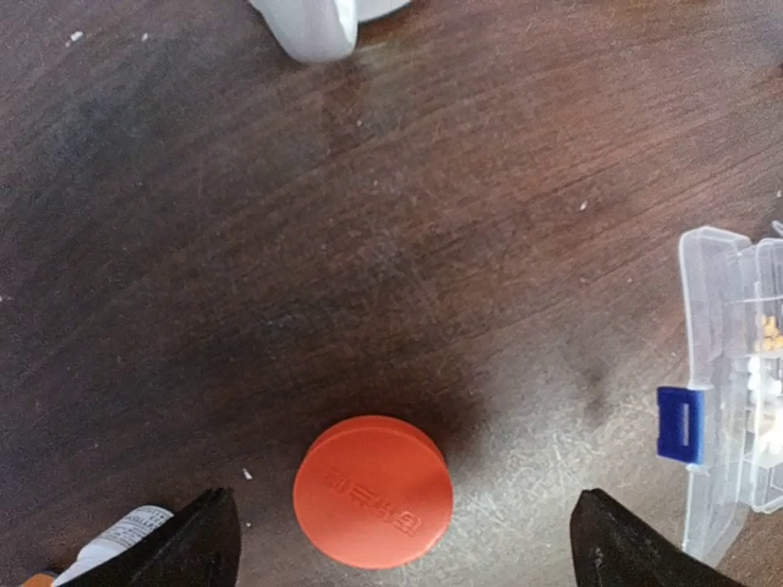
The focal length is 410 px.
<question>If the screen darkens row by row starting at the bottom, which of the white mug at pixel column 316, row 31 or the small white bottle at pixel column 144, row 519 goes dark first?</question>
<answer>the small white bottle</answer>
<question>Would you need to subtract from the small white bottle at pixel column 144, row 519's x-coordinate to reach the centre's x?</question>
<answer>no</answer>
<question>To drag the small white bottle at pixel column 144, row 519 toward the middle of the image, which side of it do you hold, left or right?</question>
<answer>right</answer>
